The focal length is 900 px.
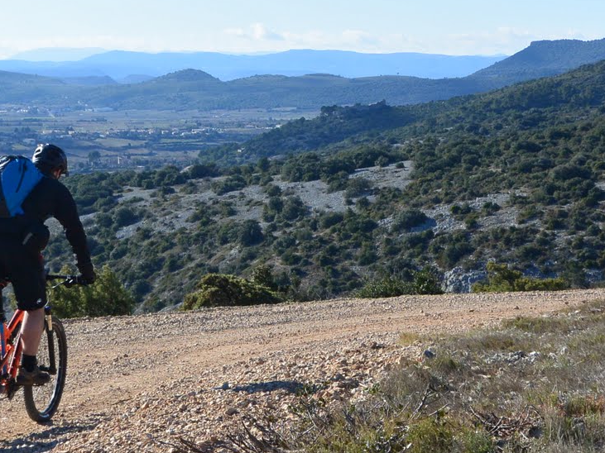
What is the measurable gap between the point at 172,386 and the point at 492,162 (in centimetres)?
3517

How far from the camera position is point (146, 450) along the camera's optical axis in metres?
5.38

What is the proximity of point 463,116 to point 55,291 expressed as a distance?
60670 millimetres

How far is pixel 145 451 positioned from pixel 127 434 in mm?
492

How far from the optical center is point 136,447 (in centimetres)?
545

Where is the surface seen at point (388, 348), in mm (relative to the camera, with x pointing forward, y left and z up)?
(8964, -854, -1209)

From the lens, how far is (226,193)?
44.2 m

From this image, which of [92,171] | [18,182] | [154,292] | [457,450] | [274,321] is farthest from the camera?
[92,171]

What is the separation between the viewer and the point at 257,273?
20149mm

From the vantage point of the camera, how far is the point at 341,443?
4.93m

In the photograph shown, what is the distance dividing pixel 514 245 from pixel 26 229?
80.3 ft

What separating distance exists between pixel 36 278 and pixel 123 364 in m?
3.89

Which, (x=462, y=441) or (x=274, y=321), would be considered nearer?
(x=462, y=441)

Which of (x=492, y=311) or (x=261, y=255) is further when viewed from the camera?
(x=261, y=255)

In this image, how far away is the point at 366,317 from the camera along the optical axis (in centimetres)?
1348

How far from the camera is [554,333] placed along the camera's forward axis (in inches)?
394

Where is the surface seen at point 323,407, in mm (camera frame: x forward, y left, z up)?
(6013, -138, -1199)

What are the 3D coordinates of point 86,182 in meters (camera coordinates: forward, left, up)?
(49.24, 11.73, 2.41)

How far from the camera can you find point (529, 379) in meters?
6.97

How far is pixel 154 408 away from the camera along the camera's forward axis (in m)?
6.55

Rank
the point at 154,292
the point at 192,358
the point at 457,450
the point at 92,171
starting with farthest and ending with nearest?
the point at 92,171
the point at 154,292
the point at 192,358
the point at 457,450

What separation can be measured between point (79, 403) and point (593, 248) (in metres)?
23.4

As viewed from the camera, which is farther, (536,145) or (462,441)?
(536,145)
